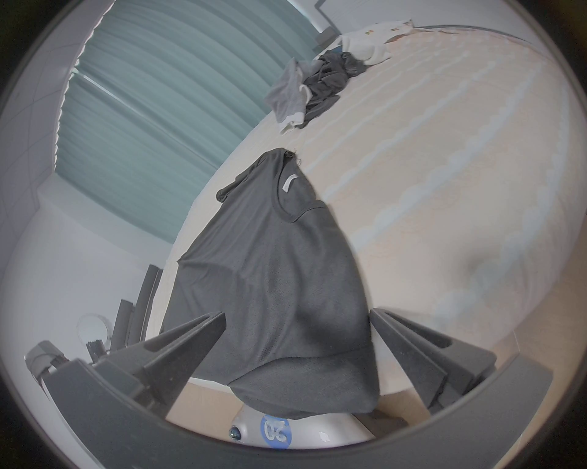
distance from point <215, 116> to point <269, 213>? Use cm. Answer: 163.3 cm.
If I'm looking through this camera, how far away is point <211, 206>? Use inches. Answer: 23.6 in.
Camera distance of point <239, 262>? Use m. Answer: 0.232 m.
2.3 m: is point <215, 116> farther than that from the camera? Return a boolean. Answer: False
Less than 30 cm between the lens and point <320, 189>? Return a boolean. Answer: True
